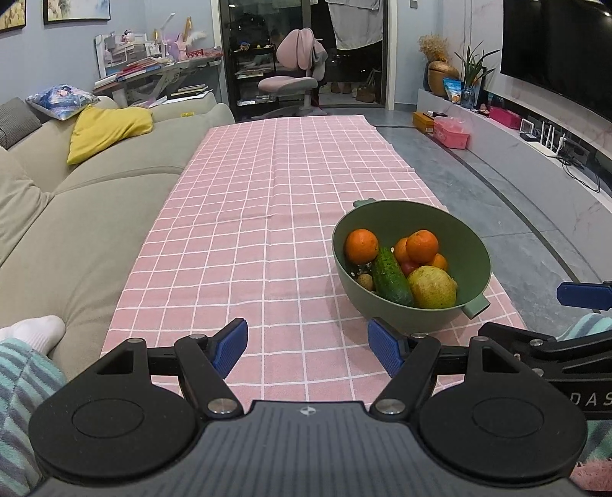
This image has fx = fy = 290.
Find the beige sofa and give the pixel.
(75, 213)
Can the camera see the yellow-green pear right now?
Yep.
Find a green bowl. Give the pixel, then the depth in inches.
(474, 244), 12.7 inches
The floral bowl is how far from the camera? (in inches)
No floral bowl in view.
Give a pixel on the yellow cushion, and its distance along the optical axis in inches.
(111, 129), 37.9 inches
Compute the depth of the spot at (127, 289) in camera coordinates. (in inches)
15.0 inches.
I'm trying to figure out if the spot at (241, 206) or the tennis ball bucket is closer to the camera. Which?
No tennis ball bucket visible.
